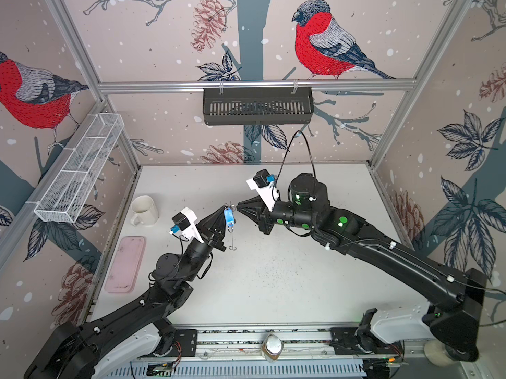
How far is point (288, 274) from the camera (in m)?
0.887
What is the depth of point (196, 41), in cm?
87.6
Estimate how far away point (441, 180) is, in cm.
82.8
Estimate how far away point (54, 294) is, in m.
0.758
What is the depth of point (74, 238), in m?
0.852
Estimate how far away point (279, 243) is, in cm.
97.0
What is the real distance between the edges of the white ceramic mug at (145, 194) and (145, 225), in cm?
12.2
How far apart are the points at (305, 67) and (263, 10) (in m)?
0.252
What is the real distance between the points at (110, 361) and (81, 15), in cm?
98.1
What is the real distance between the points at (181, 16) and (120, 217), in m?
0.841
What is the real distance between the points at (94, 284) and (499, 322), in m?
1.123
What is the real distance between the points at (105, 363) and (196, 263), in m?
0.255
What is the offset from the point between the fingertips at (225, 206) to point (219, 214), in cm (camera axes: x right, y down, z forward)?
-1.3, 1.8, -1.6
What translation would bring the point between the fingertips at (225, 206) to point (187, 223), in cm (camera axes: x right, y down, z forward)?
-8.2, 3.2, -8.3
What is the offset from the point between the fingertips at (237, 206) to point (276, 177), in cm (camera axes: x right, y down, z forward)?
8.8, -7.4, -10.0
